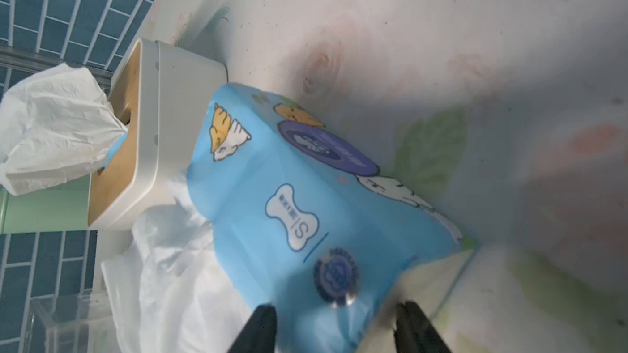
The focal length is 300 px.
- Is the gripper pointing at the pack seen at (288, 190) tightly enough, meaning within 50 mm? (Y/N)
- Y
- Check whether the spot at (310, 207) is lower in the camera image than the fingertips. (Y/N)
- N
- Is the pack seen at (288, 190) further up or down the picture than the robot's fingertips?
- up
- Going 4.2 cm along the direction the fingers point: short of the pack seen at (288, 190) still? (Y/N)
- N
